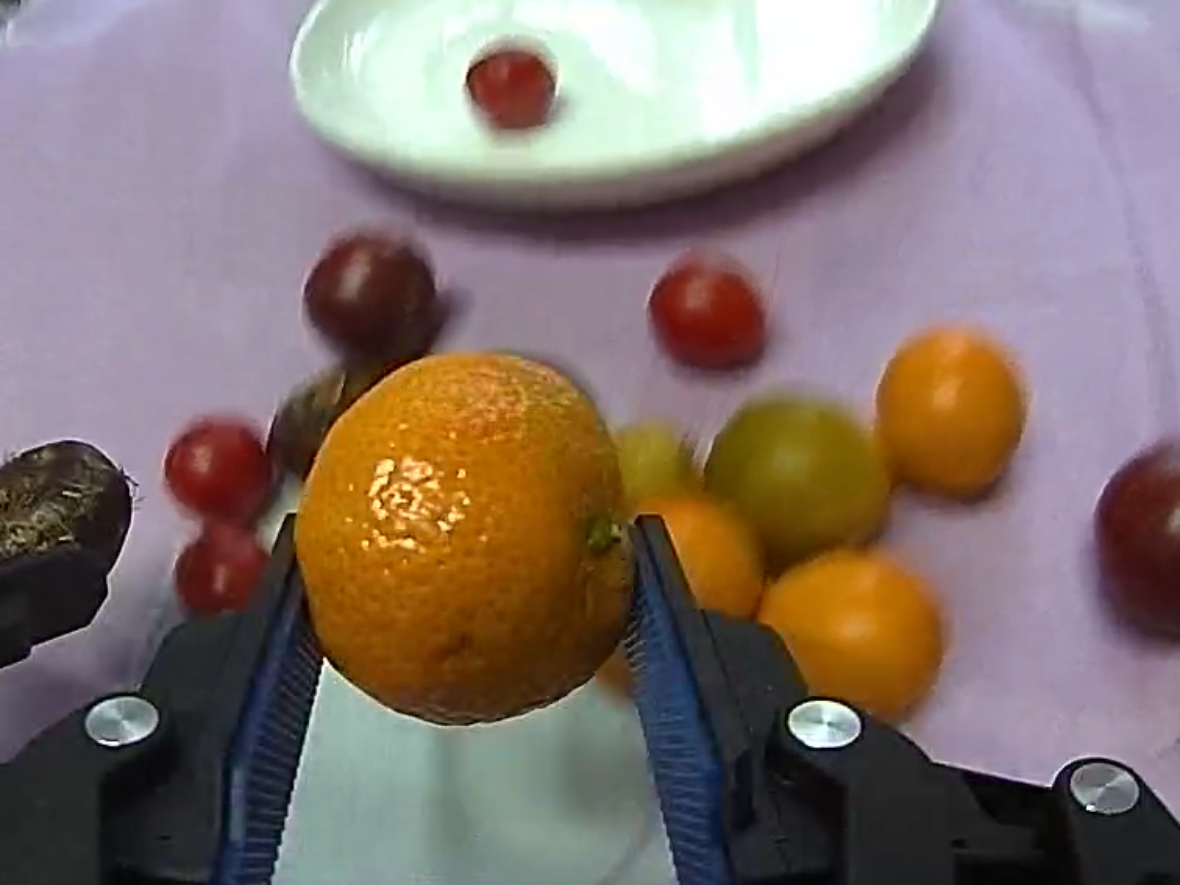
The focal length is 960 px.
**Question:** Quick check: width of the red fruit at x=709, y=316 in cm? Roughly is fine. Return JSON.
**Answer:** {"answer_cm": 3}

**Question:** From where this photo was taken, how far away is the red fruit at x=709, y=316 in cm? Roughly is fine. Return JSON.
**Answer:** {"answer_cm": 25}

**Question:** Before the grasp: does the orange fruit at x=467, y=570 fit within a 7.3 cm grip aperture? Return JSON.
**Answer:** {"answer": true}

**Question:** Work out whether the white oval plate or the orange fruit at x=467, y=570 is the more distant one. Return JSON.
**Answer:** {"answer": "white oval plate"}

